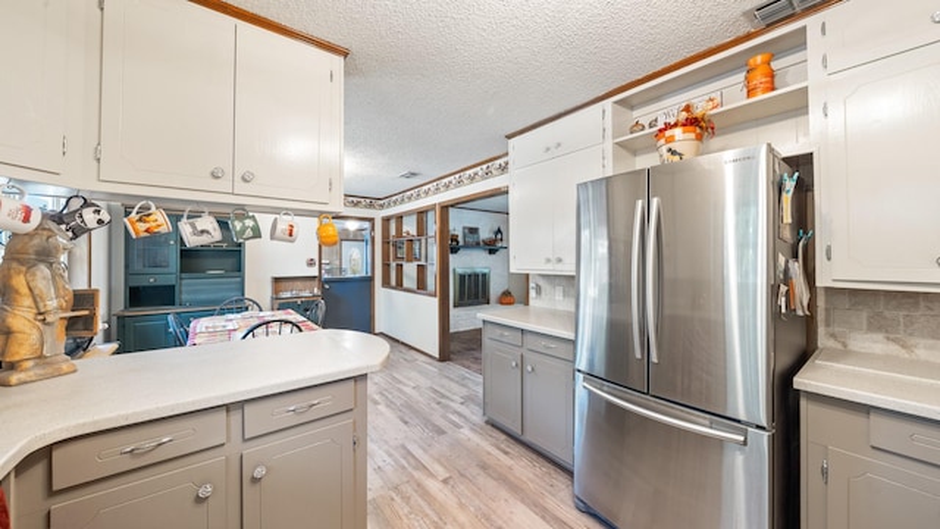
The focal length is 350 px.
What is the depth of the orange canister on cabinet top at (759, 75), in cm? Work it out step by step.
Edge pixels: (759, 53), (759, 96)
Physical size ≈ 20.1 cm
Size in pixels = 96 - 53 = 43 px
Distance from the camera = focal length × physical size / size in pixels = 350 × 20.1 / 43 = 163.6 cm
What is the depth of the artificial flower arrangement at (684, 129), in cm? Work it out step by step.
Edge pixels: (655, 133), (714, 133)
Physical size ≈ 29.3 cm
Size in pixels = 714 - 655 = 59 px
Distance from the camera = focal length × physical size / size in pixels = 350 × 29.3 / 59 = 173.8 cm
